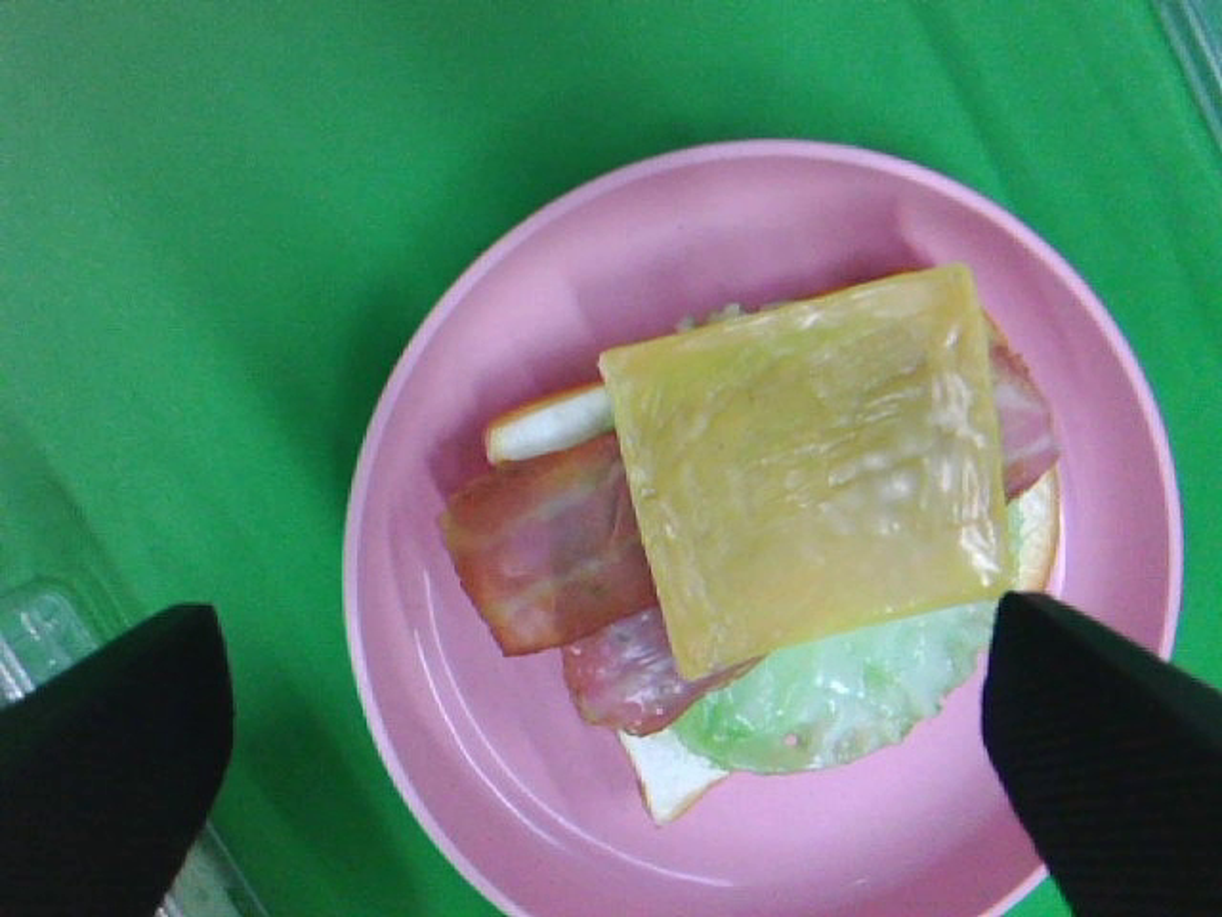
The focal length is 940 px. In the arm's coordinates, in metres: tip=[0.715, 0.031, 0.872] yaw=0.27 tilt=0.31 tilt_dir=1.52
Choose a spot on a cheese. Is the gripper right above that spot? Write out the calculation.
Cheese: at (812, 440)
Where the gripper would land: (551, 515)
Gap right in the picture ≈ 0.059 m
Gap up in the picture ≈ 0.020 m
Picture right, in the arm's axes = (cos(yaw), sin(yaw)) = (cos(0.27), sin(0.27)) = (0.964, 0.267)
Picture up, in the arm's axes = (-sin(yaw), cos(yaw)) = (-0.267, 0.964)
Move = gap right × picture right + gap up × picture up = 0.059 × (0.964, 0.267) + 0.020 × (-0.267, 0.964) = (0.052, 0.035) m
New position = tip + move = (0.715, 0.031) + (0.052, 0.035) = (0.767, 0.066) m
Distance to move = √(0.052² + 0.035²) = 0.063 m
Lined up (within 0.02 m)? 0.063 ≥ 0.02, so no
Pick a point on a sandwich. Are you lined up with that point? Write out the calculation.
Sandwich: at (760, 533)
Where the gripper would land: (551, 515)
Gap right in the picture ≈ 0.048 m
Gap up in the picture ≈ -0.002 m
Picture right, in the arm's axes = (cos(yaw), sin(yaw)) = (cos(0.27), sin(0.27)) = (0.964, 0.267)
Picture up, in the arm's axes = (-sin(yaw), cos(yaw)) = (-0.267, 0.964)
Move = gap right × picture right + gap up × picture up = 0.048 × (0.964, 0.267) + (-0.002) × (-0.267, 0.964) = (0.047, 0.011) m
New position = tip + move = (0.715, 0.031) + (0.047, 0.011) = (0.762, 0.042) m
Distance to move = √(0.047² + 0.011²) = 0.048 m
Lined up (within 0.02 m)? 0.048 ≥ 0.02, so no
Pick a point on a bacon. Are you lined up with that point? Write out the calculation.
Bacon: at (625, 682)
Where the gripper would land: (551, 515)
Gap right in the picture ≈ 0.019 m
Gap up in the picture ≈ -0.041 m
Picture right, in the arm's axes = (cos(yaw), sin(yaw)) = (cos(0.27), sin(0.27)) = (0.964, 0.267)
Picture up, in the arm's axes = (-sin(yaw), cos(yaw)) = (-0.267, 0.964)
Move = gap right × picture right + gap up × picture up = 0.019 × (0.964, 0.267) + (-0.041) × (-0.267, 0.964) = (0.029, -0.034) m
New position = tip + move = (0.715, 0.031) + (0.029, -0.034) = (0.744, -0.003) m
Distance to move = √(0.029² + (-0.034)²) = 0.045 m
Lined up (within 0.02 m)? 0.045 ≥ 0.02, so no
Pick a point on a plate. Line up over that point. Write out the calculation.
Plate: at (524, 791)
Where the gripper would land: (551, 515)
Gap right in the picture ≈ -0.006 m
Gap up in the picture ≈ -0.076 m
Picture right, in the arm's axes = (cos(yaw), sin(yaw)) = (cos(0.27), sin(0.27)) = (0.964, 0.267)
Picture up, in the arm's axes = (-sin(yaw), cos(yaw)) = (-0.267, 0.964)
Move = gap right × picture right + gap up × picture up = -0.006 × (0.964, 0.267) + (-0.076) × (-0.267, 0.964) = (0.015, -0.075) m
New position = tip + move = (0.715, 0.031) + (0.015, -0.075) = (0.730, -0.044) m
Distance to move = √(0.015² + (-0.075)²) = 0.076 m
Already lined up (within 0.02 m)? 0.076 ≥ 0.02, so no
